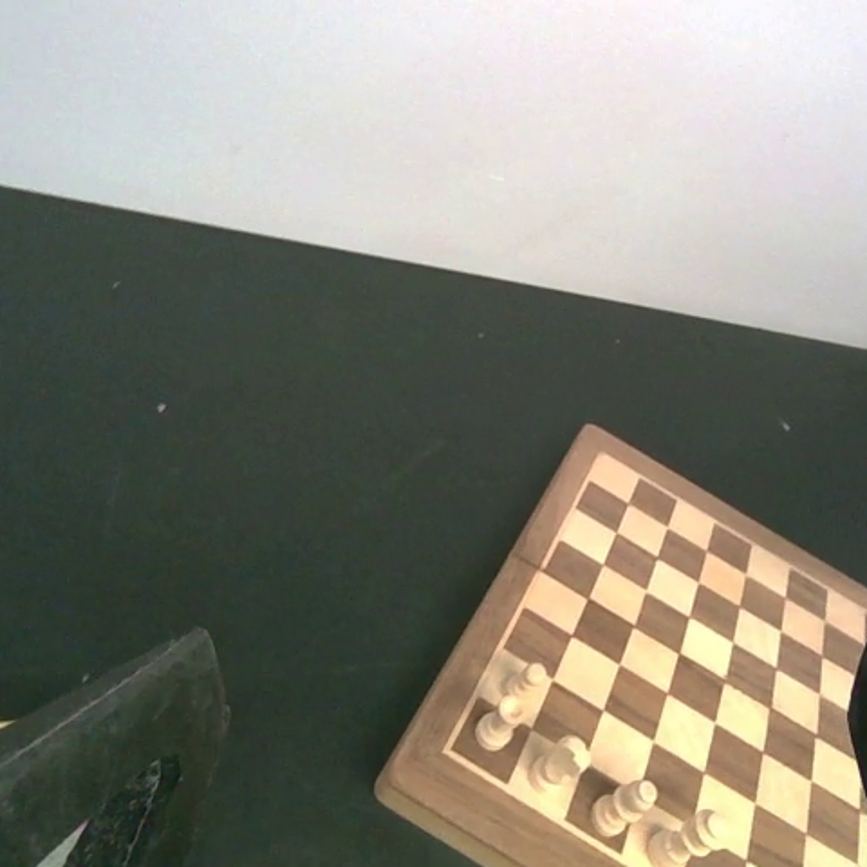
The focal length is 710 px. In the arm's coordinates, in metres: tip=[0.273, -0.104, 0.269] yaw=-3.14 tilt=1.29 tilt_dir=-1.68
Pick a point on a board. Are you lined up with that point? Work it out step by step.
Board: at (669, 624)
Where the gripper would land, going straight down: below the picture
Error right in the picture ≈ 0.168 m
Error up in the picture ≈ 0.182 m
Picture right, in the arm's axes = (cos(yaw), sin(yaw)) = (cos(-3.14), sin(-3.14)) = (-1.000, -0.002)
Picture up, in the arm's axes = (-sin(yaw), cos(yaw)) = (0.002, -1.000)
Move = error right × picture right + error up × picture up = 0.168 × (-1.000, -0.002) + 0.182 × (0.002, -1.000) = (-0.168, -0.182) m
Goal = tip + move = (0.273, -0.104) + (-0.168, -0.182) = (0.105, -0.286) m
Distance to move = √((-0.168)² + (-0.182)²) = 0.248 m
Lined up (within 0.02 m)? 0.248 ≥ 0.02, so no
